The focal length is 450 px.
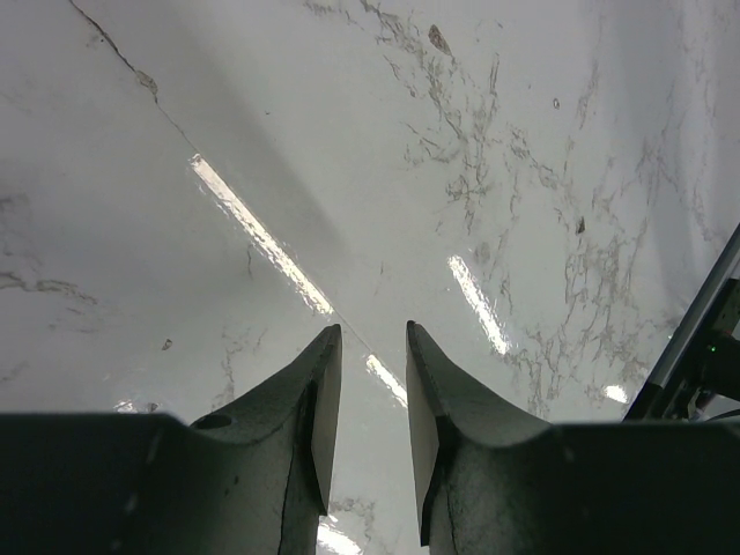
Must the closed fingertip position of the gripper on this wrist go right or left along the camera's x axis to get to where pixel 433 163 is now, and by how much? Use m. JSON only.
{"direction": "right", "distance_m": 0.028}

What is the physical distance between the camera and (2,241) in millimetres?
122

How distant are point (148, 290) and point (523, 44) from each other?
209 mm

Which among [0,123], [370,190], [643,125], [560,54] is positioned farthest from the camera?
[643,125]

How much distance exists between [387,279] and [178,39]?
121 millimetres

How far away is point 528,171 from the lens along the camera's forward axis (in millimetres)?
253

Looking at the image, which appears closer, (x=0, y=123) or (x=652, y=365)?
(x=0, y=123)

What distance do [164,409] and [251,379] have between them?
0.106ft

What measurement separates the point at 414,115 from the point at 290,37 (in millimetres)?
62

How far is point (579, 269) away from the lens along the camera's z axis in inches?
12.23

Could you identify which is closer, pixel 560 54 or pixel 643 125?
pixel 560 54

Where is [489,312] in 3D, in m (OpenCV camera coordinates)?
(0.065, 0.019, 0.259)

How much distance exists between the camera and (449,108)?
0.21 meters

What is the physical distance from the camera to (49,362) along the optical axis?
135mm

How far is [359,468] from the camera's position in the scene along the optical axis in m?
0.22

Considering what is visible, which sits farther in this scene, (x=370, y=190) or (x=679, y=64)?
(x=679, y=64)

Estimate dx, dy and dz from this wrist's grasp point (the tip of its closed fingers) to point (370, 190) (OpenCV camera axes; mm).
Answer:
(-1, -56, 42)

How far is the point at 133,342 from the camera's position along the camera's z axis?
0.15 metres

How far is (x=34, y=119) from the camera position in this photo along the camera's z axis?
120mm

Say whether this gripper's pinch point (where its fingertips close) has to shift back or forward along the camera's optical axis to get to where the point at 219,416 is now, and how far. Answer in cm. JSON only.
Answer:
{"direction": "back", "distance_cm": 7.2}

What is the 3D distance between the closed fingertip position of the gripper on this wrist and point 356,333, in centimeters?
5.5

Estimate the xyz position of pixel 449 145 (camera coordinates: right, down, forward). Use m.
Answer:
(0.034, -0.063, 0.212)

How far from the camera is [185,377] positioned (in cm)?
16.1

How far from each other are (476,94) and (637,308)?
267 mm

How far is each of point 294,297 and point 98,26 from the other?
105 millimetres

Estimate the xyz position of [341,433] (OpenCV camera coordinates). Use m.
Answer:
(-0.016, 0.072, 0.212)

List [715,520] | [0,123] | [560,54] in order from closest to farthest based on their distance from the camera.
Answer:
1. [715,520]
2. [0,123]
3. [560,54]
